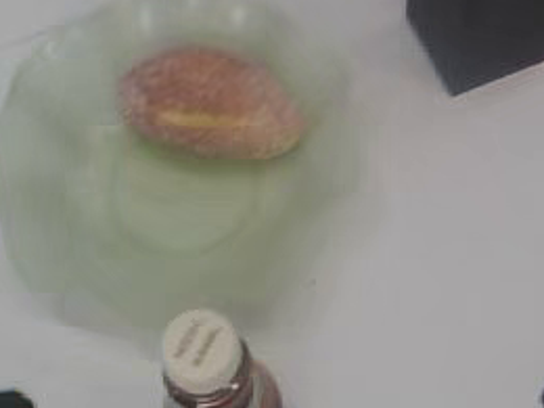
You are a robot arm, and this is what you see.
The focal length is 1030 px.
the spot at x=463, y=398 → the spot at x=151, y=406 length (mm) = 168
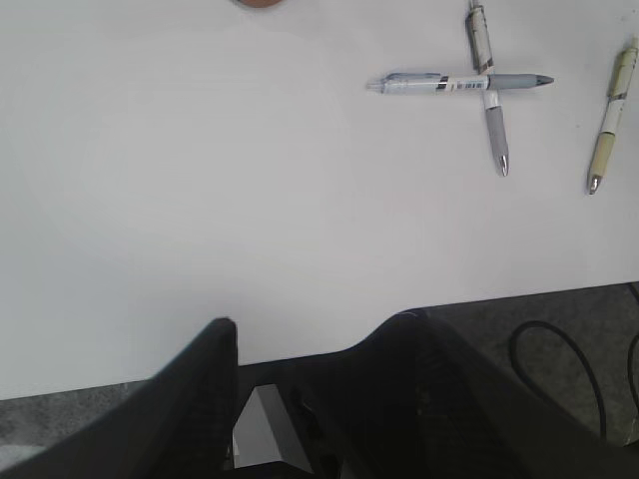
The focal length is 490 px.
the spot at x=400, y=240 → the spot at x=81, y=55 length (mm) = 258
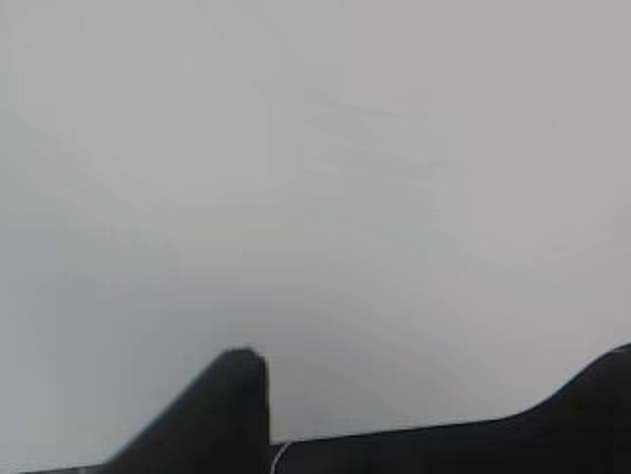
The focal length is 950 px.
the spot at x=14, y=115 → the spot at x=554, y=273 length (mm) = 203
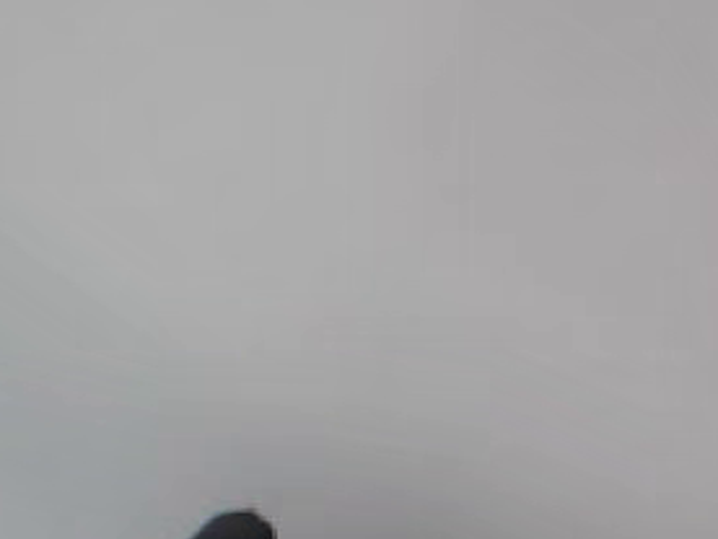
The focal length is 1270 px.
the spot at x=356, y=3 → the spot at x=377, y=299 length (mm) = 82
